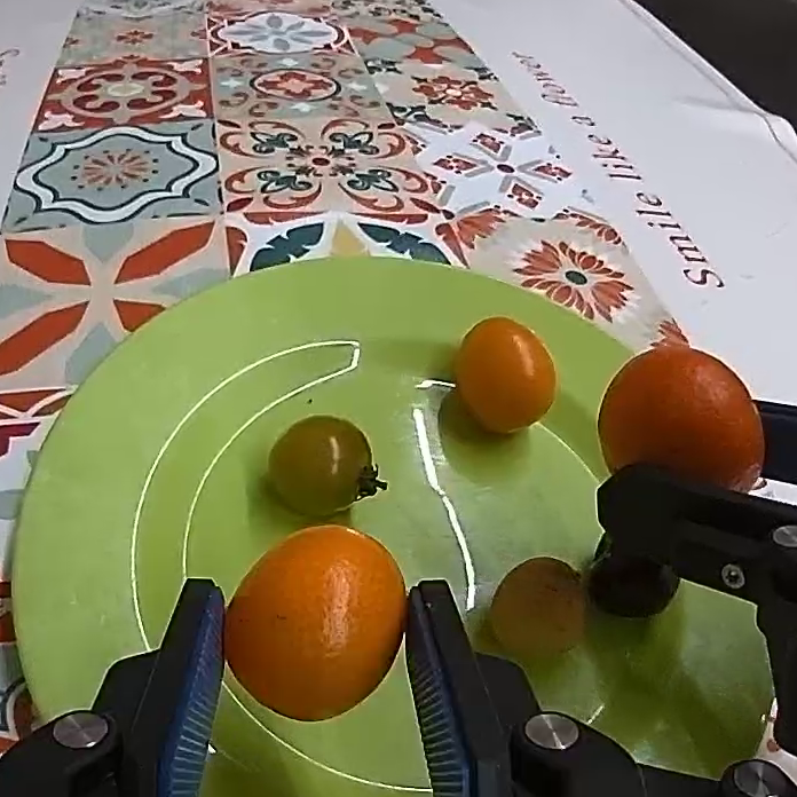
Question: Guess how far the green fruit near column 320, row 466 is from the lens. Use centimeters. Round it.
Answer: 19

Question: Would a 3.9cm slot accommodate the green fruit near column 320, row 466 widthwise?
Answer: yes

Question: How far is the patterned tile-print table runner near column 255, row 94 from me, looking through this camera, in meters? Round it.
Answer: 0.37

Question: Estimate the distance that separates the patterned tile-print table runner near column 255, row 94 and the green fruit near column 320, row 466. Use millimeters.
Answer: 272

